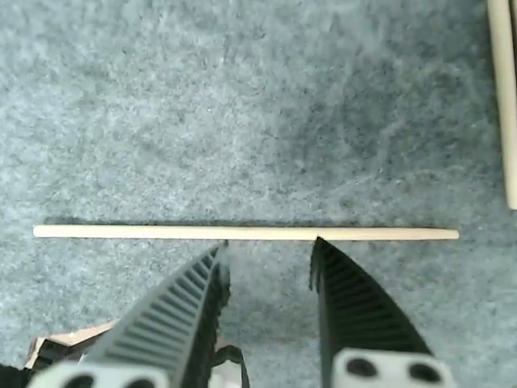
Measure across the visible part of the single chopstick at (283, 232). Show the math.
Physical size ≈ 20.0 cm
Edges: (33, 231), (459, 234)
Size in pixels = √((459 − 33)² + (234 − 231)²) = 426 px
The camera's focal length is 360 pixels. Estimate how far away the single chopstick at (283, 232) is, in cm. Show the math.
Distance from the camera = focal length × physical size ÷ size in pixels = 360 × 20.0 ÷ 426 = 16.9 cm
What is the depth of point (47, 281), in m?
0.190
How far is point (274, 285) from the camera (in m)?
0.191
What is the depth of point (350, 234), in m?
0.171
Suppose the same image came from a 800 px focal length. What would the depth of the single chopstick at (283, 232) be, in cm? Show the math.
Distance from the camera = focal length × physical size ÷ size in pixels = 800 × 20.0 ÷ 426 = 37.6 cm
